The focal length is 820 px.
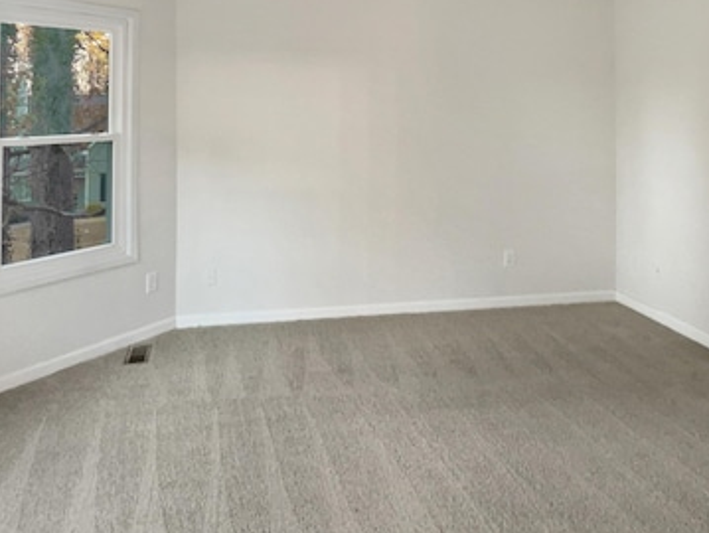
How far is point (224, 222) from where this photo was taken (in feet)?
19.0

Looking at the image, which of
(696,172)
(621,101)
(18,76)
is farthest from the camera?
(621,101)

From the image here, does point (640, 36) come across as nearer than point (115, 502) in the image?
No

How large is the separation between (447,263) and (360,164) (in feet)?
3.27

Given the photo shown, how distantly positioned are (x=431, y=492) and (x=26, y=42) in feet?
10.8

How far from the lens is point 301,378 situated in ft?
15.0

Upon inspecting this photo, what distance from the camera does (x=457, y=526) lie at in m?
2.77

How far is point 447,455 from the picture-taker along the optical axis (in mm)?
3431

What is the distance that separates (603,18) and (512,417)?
3.74 metres

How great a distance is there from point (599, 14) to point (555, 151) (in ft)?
3.46

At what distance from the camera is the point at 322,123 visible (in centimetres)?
593

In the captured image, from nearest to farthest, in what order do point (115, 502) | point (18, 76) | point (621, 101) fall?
point (115, 502)
point (18, 76)
point (621, 101)

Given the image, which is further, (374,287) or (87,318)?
(374,287)

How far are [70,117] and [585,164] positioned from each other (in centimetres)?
379

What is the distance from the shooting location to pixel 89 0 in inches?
190

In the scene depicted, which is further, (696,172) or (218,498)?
(696,172)

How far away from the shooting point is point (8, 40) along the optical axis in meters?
4.43

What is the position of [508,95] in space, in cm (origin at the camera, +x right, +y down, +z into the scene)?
(115, -127, 626)

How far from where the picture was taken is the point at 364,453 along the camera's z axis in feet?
11.4

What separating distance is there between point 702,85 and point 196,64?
130 inches

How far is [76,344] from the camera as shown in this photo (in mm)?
4854

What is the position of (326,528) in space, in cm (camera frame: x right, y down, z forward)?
(-10, 91, 276)

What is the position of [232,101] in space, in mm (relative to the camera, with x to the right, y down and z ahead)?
(-850, -1133, 5767)
